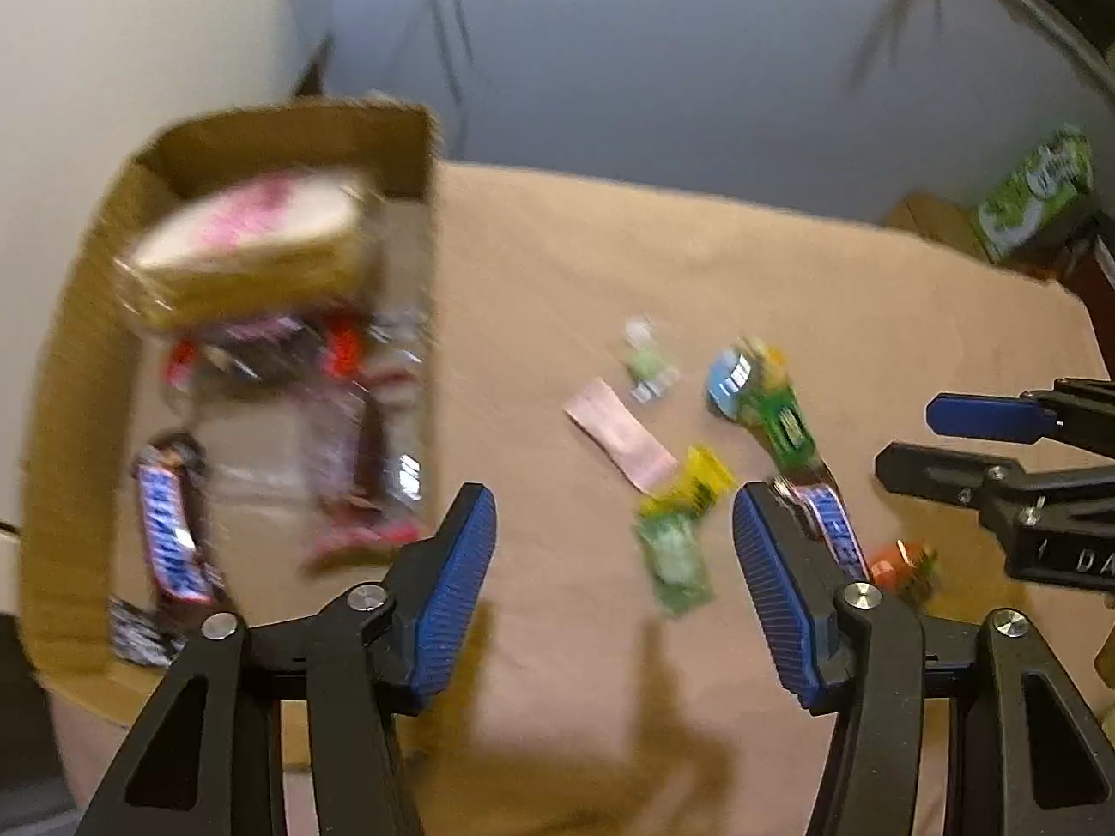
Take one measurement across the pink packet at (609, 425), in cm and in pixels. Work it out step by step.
Real size ≈ 5.2 cm
Edges: (579, 392), (661, 481)
Size in the image = sqrt((661 - 579)^2 + (481 - 392)^2) = 121 px
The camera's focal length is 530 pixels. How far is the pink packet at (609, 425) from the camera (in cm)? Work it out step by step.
Depth = focal length * real size / size in the image = 530 * 5.2 / 121 = 22.8 cm
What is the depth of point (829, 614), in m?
0.072
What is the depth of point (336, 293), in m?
0.173
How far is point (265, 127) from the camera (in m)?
0.191
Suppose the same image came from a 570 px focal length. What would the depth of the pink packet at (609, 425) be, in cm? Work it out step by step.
Depth = focal length * real size / size in the image = 570 * 5.2 / 121 = 24.5 cm
